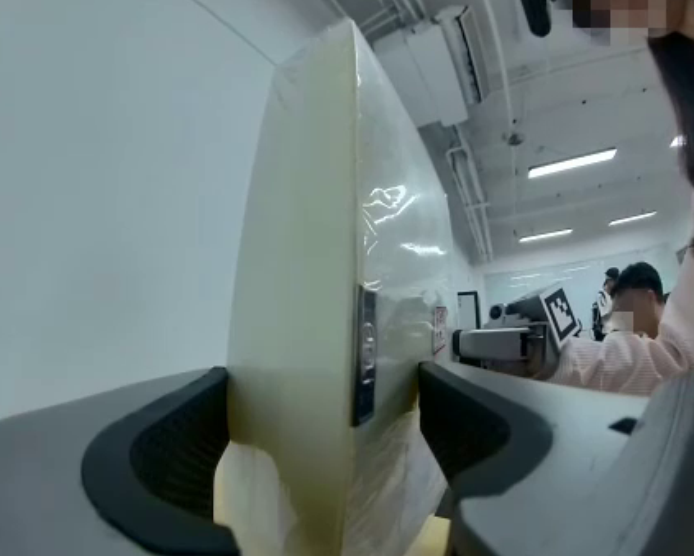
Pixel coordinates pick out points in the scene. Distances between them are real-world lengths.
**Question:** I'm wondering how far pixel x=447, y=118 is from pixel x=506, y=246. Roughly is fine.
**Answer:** Pixel x=506, y=246 and pixel x=447, y=118 are 16 feet apart.

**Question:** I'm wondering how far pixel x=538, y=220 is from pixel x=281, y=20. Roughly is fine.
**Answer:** Pixel x=281, y=20 and pixel x=538, y=220 are 21 feet apart.

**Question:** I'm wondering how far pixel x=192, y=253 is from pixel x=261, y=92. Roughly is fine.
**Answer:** Pixel x=261, y=92 and pixel x=192, y=253 are 2 feet apart.

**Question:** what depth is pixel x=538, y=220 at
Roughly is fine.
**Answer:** Along the camera's viewing axis, pixel x=538, y=220 is 16 feet out.

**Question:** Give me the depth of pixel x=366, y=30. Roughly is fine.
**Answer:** Pixel x=366, y=30 sits 4 feet from the camera.

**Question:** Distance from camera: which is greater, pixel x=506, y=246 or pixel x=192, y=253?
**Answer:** Comparing how far pixel x=506, y=246 and pixel x=192, y=253 are from the camera, the farther is pixel x=506, y=246.

